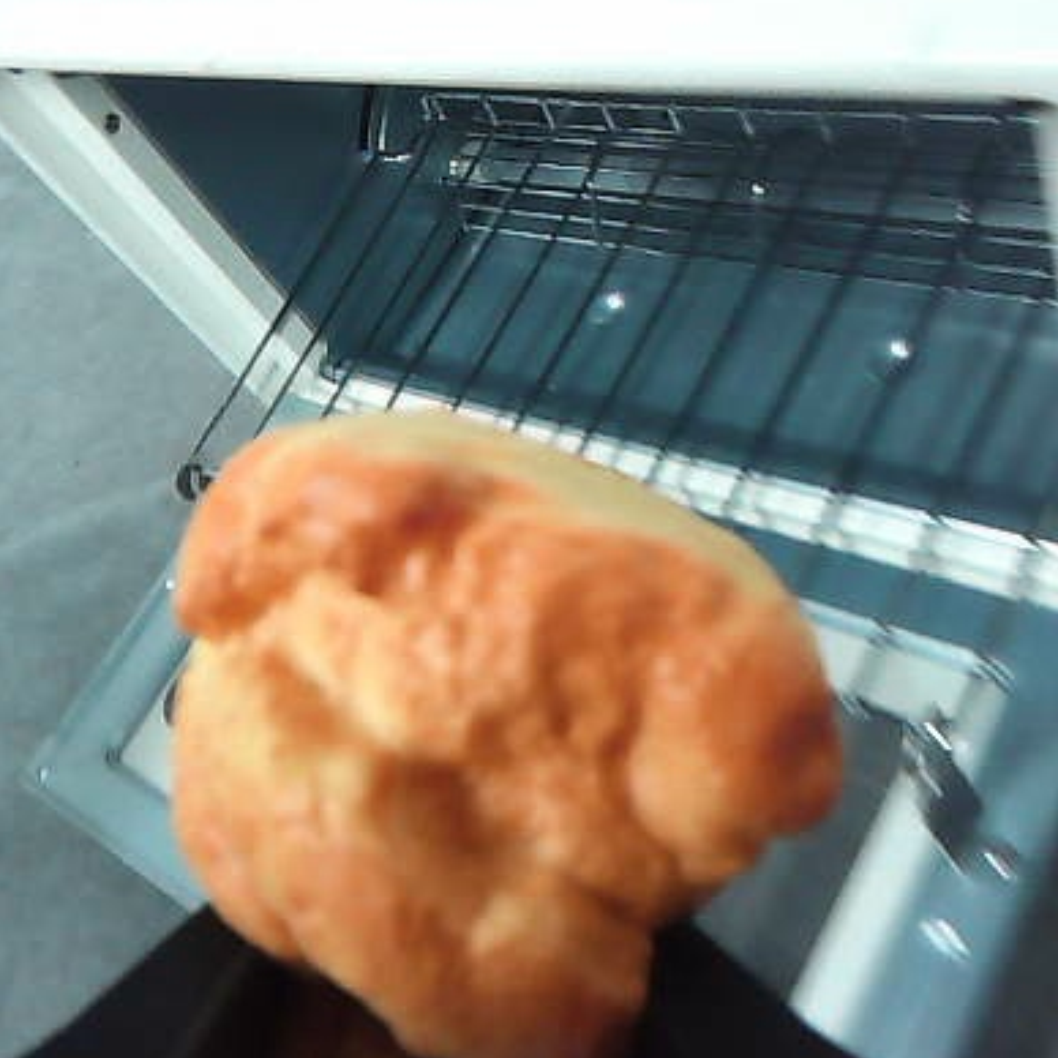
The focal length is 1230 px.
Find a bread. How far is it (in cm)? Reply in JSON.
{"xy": [489, 743], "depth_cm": 8.2}
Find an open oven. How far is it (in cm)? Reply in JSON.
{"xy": [625, 4], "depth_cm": 19.4}
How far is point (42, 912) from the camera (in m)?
0.436
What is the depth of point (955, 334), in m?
0.352
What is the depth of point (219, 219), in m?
0.385
